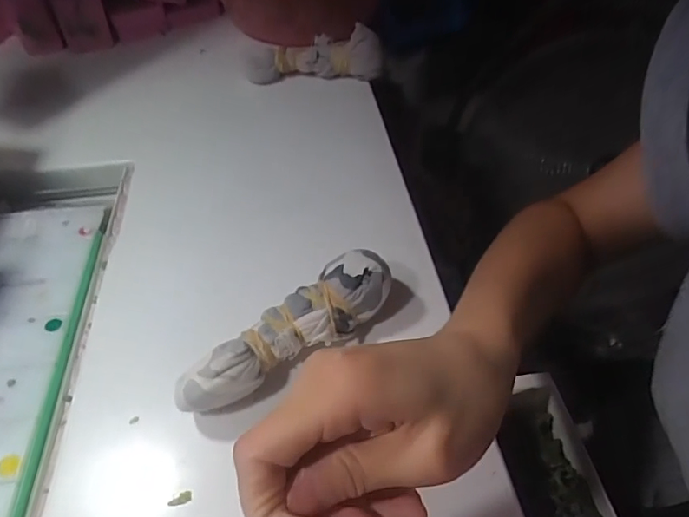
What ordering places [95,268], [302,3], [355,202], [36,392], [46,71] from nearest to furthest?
1. [36,392]
2. [95,268]
3. [302,3]
4. [46,71]
5. [355,202]

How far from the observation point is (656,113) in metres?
0.261

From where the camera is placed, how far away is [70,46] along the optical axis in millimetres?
649

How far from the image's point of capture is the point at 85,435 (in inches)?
29.22

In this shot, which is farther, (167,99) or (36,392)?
(167,99)

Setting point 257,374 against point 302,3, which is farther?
point 302,3

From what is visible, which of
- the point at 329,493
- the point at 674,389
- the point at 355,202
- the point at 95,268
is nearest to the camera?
the point at 329,493

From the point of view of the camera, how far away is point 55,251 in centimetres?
39.3

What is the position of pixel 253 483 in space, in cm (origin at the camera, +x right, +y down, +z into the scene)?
(-2.9, 7.1, 15.6)

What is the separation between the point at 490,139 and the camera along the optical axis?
3.311 feet

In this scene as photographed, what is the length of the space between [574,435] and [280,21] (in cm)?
53.1

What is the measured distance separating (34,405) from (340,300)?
0.652 feet

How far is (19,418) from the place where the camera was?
296 mm

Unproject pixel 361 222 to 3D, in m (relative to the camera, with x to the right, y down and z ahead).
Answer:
(0.027, -0.057, 0.786)

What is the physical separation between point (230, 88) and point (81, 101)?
20.2 centimetres

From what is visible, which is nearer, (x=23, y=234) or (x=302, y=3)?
(x=23, y=234)

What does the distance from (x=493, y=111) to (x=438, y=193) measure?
188mm

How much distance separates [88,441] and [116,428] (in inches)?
1.62

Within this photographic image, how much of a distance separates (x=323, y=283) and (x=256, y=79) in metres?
0.347

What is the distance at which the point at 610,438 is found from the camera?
0.412 m

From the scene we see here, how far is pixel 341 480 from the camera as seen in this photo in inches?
6.63

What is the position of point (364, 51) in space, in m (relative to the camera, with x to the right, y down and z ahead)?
(0.021, -0.218, 0.521)

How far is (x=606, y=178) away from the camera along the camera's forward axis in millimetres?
318
